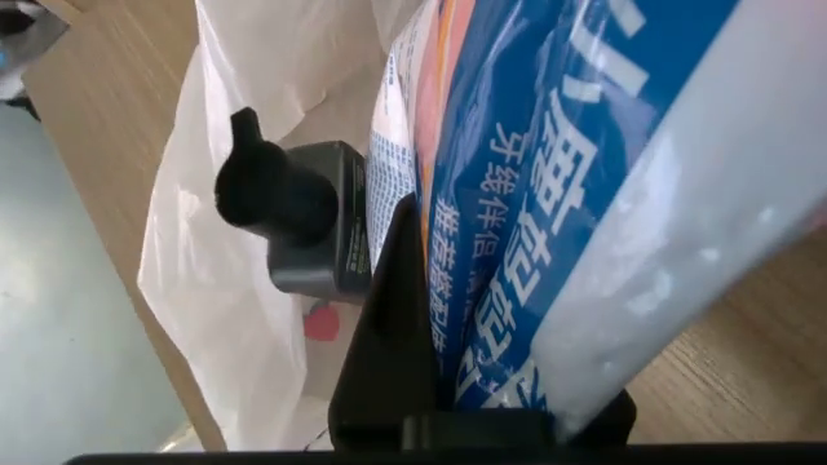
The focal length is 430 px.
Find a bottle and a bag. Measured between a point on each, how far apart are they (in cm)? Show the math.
Bottle: pixel (288, 191), depth ~ 14.7 cm
Bag: pixel (222, 296), depth ~ 20.1 cm
Offset across the image ~ 6.5 cm
Depth offset = 20.1 - 14.7 = 5.4 cm
Straight-line distance = sqrt(offset across the image**2 + depth offset**2) = sqrt(6.5**2 + 5.4**2) = 8.5 cm
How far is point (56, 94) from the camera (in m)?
0.393
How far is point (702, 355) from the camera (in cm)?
20.2
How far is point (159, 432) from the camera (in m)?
1.107
